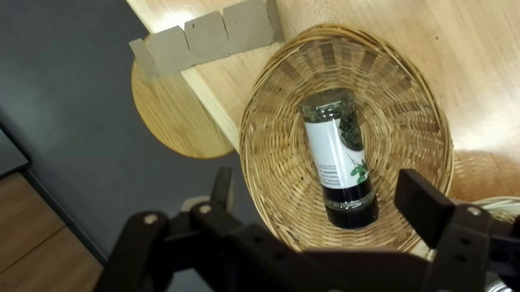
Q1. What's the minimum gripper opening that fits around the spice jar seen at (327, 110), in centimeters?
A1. 4.3cm

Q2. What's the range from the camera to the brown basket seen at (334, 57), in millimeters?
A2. 248mm

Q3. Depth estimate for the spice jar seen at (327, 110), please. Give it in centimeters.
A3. 24.8cm

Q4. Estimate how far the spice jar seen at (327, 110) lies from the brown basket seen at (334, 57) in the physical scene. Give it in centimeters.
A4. 4.4cm

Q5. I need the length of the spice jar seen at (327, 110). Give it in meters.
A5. 0.132m

